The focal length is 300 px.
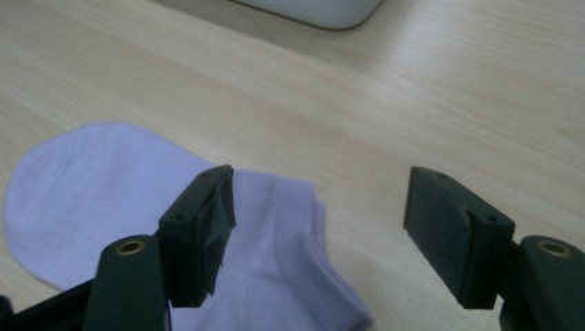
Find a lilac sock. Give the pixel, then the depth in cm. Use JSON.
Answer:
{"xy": [104, 192], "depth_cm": 15.9}

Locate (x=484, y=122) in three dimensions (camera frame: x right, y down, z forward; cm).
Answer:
(11.5, -2.6, 17.7)

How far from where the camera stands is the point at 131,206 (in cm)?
15.5

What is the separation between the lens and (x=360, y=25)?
226 mm

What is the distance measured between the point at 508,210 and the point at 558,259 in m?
0.105

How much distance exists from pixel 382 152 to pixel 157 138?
0.428ft

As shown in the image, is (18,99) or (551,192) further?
(18,99)

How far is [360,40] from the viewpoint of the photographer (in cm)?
21.8

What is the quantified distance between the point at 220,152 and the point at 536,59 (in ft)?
0.719

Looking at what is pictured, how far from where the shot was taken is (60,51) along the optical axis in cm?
22.4

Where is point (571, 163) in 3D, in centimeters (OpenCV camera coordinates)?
(15.1, -0.1, 16.1)

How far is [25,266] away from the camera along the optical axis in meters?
0.141

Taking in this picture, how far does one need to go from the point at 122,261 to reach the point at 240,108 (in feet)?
0.460

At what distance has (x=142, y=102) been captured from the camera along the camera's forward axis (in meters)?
0.194

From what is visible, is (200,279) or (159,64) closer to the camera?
(200,279)

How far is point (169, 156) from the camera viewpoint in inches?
6.66

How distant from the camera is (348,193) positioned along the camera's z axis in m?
0.156

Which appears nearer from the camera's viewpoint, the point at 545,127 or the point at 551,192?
the point at 551,192
